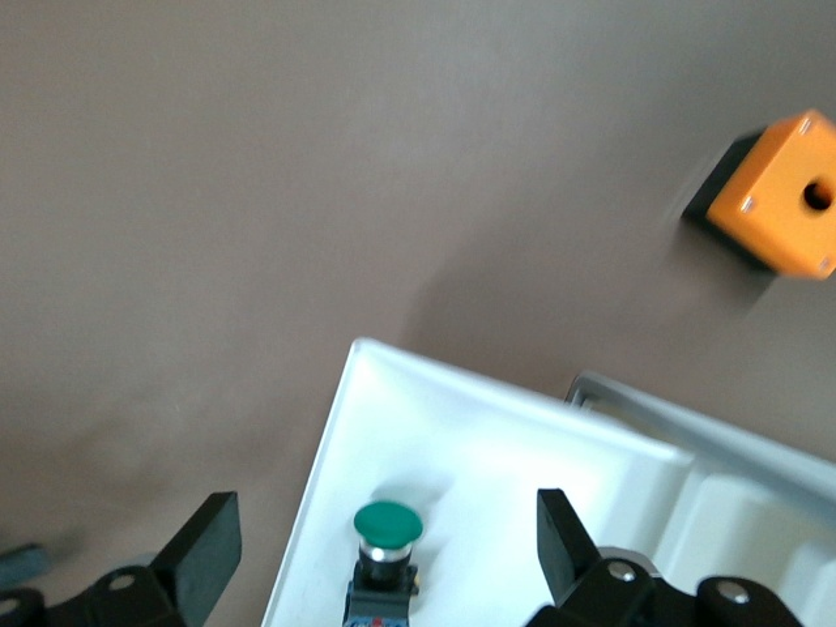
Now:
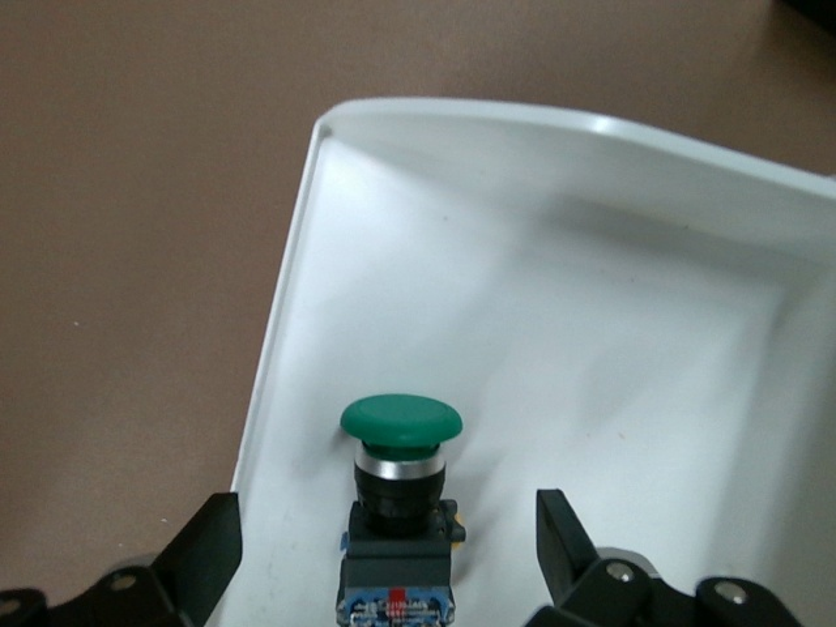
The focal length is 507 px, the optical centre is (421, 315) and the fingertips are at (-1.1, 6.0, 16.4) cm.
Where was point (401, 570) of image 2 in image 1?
[380, 608]
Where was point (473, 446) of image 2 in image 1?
[429, 535]
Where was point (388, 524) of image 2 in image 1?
[375, 583]
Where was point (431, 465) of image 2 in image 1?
[403, 552]
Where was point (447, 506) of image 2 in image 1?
[411, 569]
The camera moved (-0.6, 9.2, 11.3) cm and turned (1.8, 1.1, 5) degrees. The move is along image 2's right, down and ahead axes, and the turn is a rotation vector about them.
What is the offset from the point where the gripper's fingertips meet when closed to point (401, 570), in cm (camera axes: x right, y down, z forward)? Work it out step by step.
In image 1: (380, 608)
Lens distortion: too large to triangulate
Depth by eye ≈ 15.0 cm
Right of the camera = (x - centre x) × depth / focal length = (401 - 421) × 15.0 / 507 = -0.6 cm
Down from the camera = (y - centre y) × depth / focal length = (570 - 315) × 15.0 / 507 = 7.5 cm
From the fingertips = (right, down, depth) - fingertips = (-0.6, 7.5, 15.0) - (-1.1, 6.0, 16.4) = (0.5, 1.5, -1.4) cm
Would the fingertips close on that exact spot? maybe
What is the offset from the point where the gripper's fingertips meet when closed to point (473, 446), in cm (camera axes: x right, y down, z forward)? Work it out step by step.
In image 1: (429, 535)
Lens distortion: small
Without the rotation = (429, 535) rotated by (-1.8, -1.1, -5) degrees = (439, 553)
Shift in y = 553 - 446 = 107 px
Pixels from centre = 553 - 315 = 238 px
Depth = (focal length × move down - pixels from centre × move ahead) / shift = (507 × 9.2 - 238 × 11.3) / 107 = (4664.4 - 2689.4) / 107 = 1975 / 107 = 18.5 cm
Right of the camera = (x - centre x) × depth / focal length = (473 - 421) × 18.5 / 507 = 1.9 cm
Down from the camera = (y - centre y) × depth / focal length = (446 - 315) × 18.5 / 507 = 4.8 cm
From the fingertips = (right, down, depth) - fingertips = (1.9, 4.8, 18.5) - (-1.1, 6.0, 16.4) = (3.0, -1.2, 2.1) cm
Would the fingertips close on that exact spot? no
